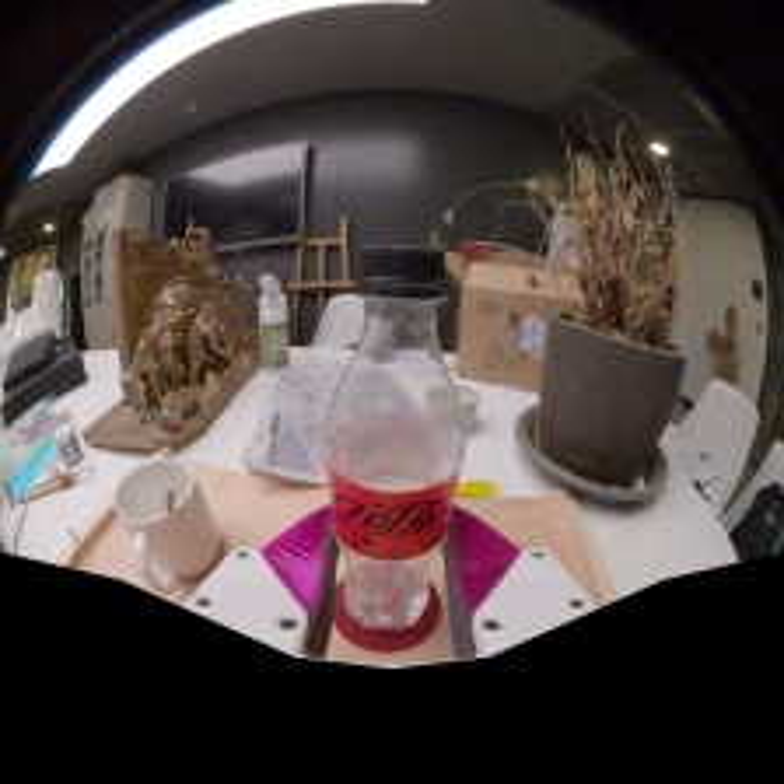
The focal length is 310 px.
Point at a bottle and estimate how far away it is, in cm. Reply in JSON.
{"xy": [393, 456], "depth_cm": 9.3}
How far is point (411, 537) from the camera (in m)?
0.11
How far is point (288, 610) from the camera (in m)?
0.07
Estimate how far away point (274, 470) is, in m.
0.33
